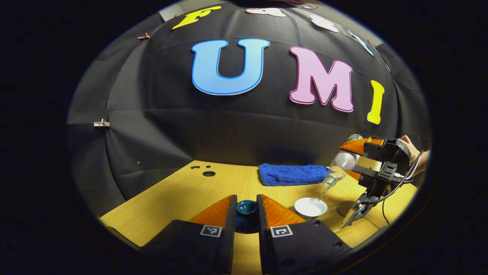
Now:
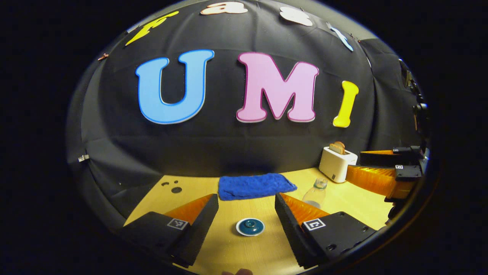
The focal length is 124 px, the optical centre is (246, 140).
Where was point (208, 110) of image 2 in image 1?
[263, 88]
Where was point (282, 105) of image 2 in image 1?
[327, 92]
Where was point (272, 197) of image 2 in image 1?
[318, 184]
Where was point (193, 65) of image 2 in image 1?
[252, 49]
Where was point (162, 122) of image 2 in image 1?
[215, 93]
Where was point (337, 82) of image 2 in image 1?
[367, 80]
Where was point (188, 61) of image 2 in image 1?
[246, 45]
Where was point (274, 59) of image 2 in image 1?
[317, 55]
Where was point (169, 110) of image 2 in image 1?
[225, 82]
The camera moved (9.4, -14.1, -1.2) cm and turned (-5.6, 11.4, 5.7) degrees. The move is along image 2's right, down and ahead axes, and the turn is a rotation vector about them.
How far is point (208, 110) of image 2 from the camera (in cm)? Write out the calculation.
Match in image 1: (263, 88)
Lens distortion: too large to triangulate
Depth by eye ≈ 41.3 cm
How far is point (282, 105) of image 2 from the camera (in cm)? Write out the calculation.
Match in image 1: (327, 92)
Lens distortion: too large to triangulate
Depth by eye ≈ 44.4 cm
